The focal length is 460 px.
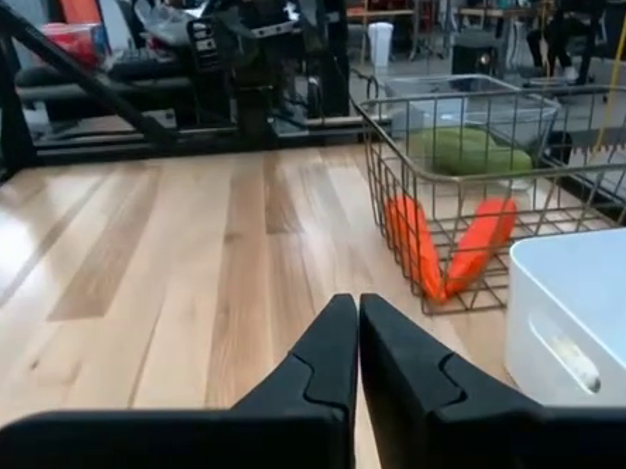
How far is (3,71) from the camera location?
24.60 inches

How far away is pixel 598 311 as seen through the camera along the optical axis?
0.995 feet

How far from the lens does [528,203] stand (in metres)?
0.499

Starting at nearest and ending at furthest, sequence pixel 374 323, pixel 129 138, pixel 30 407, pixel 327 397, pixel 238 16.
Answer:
pixel 327 397 → pixel 374 323 → pixel 30 407 → pixel 238 16 → pixel 129 138

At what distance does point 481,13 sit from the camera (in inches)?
170.56

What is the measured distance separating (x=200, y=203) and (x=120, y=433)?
0.500m

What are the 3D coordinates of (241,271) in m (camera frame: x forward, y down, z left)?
(0.392, 0.031, 0.061)

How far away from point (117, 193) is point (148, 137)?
18.8 cm

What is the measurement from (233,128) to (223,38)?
25.2 centimetres

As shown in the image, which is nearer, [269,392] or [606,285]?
[269,392]

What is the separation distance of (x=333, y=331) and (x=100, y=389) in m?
0.246

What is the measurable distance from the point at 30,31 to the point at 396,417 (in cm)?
74.7

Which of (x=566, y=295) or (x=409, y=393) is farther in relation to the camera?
(x=566, y=295)

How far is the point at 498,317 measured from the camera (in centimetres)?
32.7

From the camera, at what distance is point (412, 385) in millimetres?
64

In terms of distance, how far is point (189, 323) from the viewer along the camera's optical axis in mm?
330

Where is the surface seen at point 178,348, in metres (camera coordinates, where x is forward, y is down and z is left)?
(0.306, 0.077, 0.090)

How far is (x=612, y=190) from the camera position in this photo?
1.604 feet

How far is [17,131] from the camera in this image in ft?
2.183

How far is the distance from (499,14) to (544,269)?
4812mm

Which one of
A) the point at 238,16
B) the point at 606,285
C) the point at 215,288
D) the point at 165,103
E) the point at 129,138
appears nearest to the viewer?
the point at 606,285

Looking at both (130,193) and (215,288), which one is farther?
(130,193)

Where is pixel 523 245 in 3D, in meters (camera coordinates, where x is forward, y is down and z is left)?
(0.271, 0.007, -0.125)
